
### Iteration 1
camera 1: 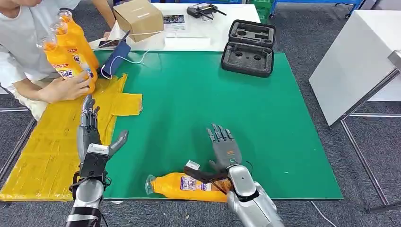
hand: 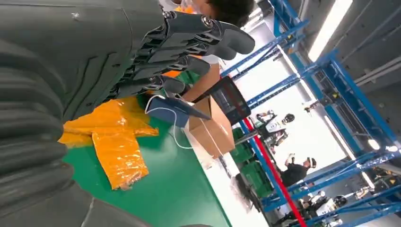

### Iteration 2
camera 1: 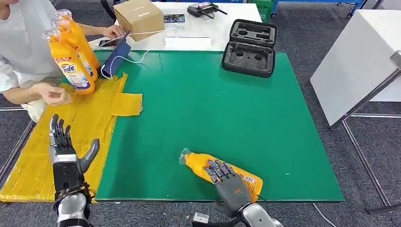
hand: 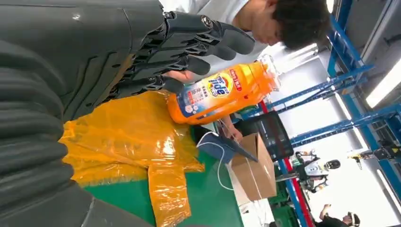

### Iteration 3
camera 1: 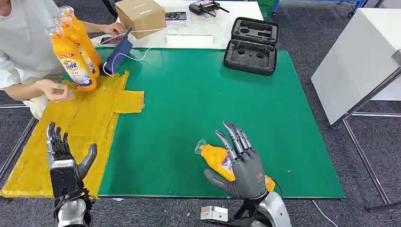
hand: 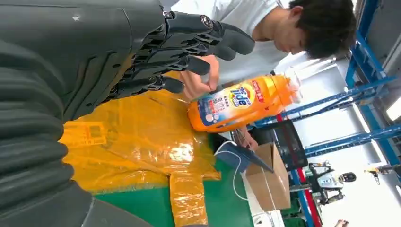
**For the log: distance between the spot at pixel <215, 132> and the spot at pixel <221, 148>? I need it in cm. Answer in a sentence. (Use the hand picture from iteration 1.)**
The spot at pixel <215, 132> and the spot at pixel <221, 148> are 8.2 centimeters apart.

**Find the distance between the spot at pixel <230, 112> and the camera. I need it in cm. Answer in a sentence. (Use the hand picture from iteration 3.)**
The spot at pixel <230, 112> lies at roughly 47.5 centimeters from the camera.

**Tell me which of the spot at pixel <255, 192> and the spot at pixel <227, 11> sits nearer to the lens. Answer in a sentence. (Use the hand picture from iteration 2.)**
Looking at the spot at pixel <255, 192> and the spot at pixel <227, 11>, the camera sits closer to the spot at pixel <227, 11>.

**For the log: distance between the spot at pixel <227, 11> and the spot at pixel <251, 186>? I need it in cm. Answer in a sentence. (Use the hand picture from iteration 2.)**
The spot at pixel <227, 11> and the spot at pixel <251, 186> are 62.5 centimeters apart.

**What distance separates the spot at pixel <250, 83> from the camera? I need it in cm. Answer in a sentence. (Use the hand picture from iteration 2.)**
The distance between the lens and the spot at pixel <250, 83> is 46.1 centimeters.

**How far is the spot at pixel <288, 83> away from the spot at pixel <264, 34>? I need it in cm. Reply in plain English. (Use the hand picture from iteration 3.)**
Straight-line distance, the spot at pixel <288, 83> to the spot at pixel <264, 34>: 27.8 centimeters.

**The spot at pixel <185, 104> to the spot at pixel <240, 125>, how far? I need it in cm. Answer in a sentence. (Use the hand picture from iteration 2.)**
The distance of the spot at pixel <185, 104> from the spot at pixel <240, 125> is about 146.0 centimeters.

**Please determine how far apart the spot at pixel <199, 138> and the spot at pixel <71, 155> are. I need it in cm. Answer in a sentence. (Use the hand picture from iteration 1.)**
The direct distance between the spot at pixel <199, 138> and the spot at pixel <71, 155> works out to 54.0 centimeters.

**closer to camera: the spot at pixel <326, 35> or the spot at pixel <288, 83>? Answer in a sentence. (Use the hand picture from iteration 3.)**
For the spot at pixel <326, 35> versus the spot at pixel <288, 83>, closer to the camera is the spot at pixel <288, 83>.

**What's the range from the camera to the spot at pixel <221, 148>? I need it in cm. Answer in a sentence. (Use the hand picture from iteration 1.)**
The camera is separated from the spot at pixel <221, 148> by 84.8 centimeters.

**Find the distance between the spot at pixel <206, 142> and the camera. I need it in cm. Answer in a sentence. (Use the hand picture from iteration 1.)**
Measured from the camera, the spot at pixel <206, 142> is 82.0 centimeters away.

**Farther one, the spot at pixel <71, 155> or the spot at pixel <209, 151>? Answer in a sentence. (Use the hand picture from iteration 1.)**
Of the spot at pixel <71, 155> and the spot at pixel <209, 151>, the more distant from the viewpoint is the spot at pixel <209, 151>.

